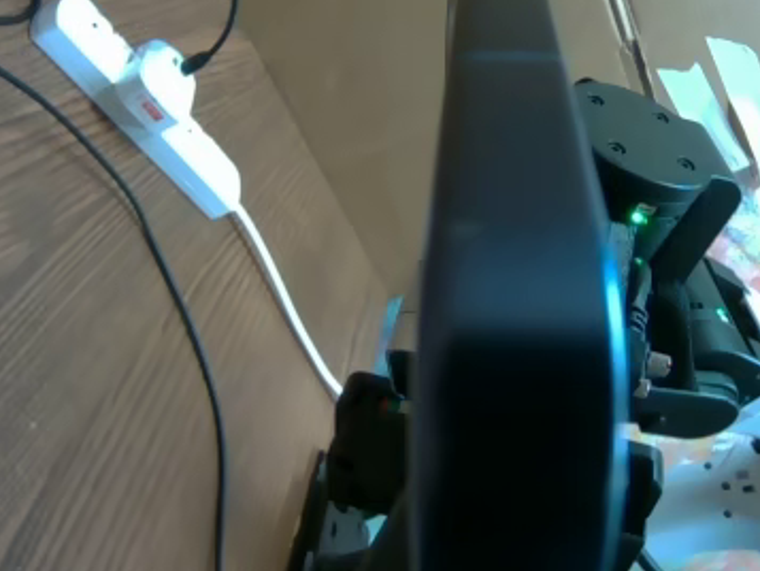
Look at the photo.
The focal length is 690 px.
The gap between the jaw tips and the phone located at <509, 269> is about 5.5 cm.
